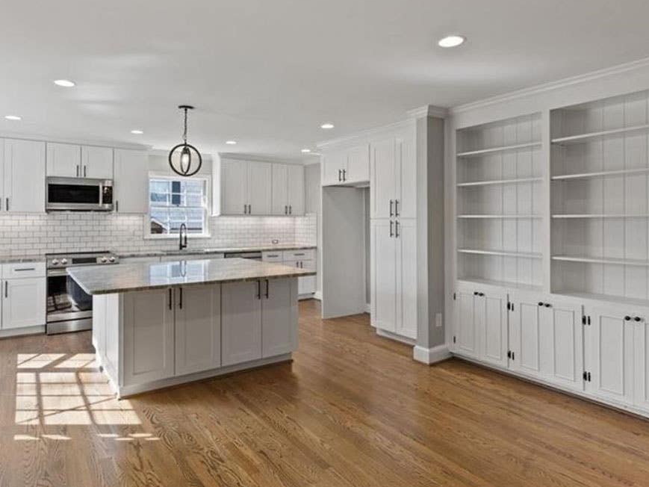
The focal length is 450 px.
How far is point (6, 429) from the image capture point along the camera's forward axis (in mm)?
2855

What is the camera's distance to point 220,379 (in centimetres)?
392

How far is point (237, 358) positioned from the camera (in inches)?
159

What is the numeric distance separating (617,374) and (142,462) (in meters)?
3.27

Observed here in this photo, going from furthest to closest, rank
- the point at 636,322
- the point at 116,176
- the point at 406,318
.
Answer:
the point at 116,176 > the point at 406,318 > the point at 636,322

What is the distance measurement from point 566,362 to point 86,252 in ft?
18.7

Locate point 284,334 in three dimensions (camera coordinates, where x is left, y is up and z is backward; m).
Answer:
(0.39, -0.88, -4.36)

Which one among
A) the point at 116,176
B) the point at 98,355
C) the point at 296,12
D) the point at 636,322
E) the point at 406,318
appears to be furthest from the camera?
the point at 116,176

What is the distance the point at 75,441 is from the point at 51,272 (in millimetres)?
3277

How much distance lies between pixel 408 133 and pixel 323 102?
118cm

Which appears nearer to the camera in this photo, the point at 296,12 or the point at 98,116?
the point at 296,12

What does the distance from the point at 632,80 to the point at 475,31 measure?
4.64 feet

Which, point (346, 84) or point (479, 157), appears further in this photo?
point (479, 157)

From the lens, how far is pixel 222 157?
6.98 meters

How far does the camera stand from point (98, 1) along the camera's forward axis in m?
2.20

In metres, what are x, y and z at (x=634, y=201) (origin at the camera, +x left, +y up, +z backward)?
(-2.32, 0.32, -3.58)

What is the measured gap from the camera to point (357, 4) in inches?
92.4

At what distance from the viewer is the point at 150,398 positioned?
3.46 meters

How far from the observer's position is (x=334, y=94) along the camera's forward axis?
392 centimetres

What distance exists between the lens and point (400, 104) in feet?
14.0

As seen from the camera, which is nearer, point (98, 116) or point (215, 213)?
point (98, 116)

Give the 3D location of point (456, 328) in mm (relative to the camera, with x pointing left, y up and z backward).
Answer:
(-1290, -835, -4556)

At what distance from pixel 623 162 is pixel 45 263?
19.7 ft
